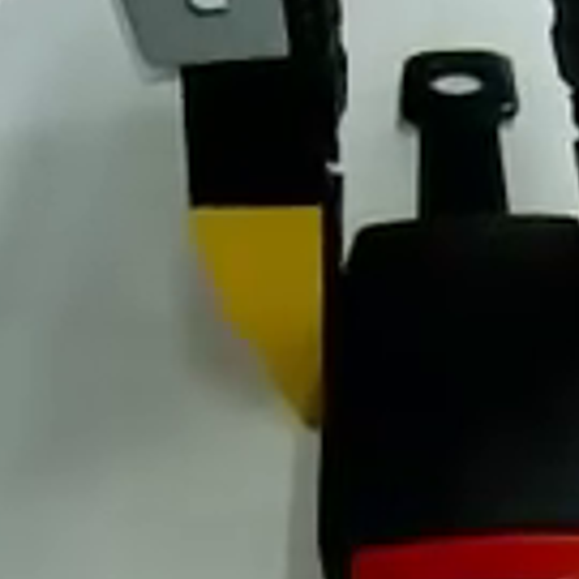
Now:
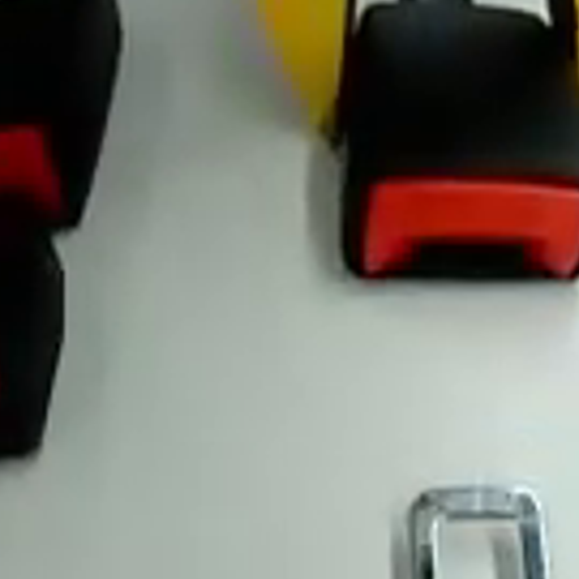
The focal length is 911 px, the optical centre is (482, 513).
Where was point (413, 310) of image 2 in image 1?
out of view
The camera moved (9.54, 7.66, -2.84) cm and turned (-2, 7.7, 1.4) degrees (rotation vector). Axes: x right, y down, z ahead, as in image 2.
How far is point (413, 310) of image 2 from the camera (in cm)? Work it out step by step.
Same point in image 1: out of view, so can't triangulate
Depth: about 18.0 cm
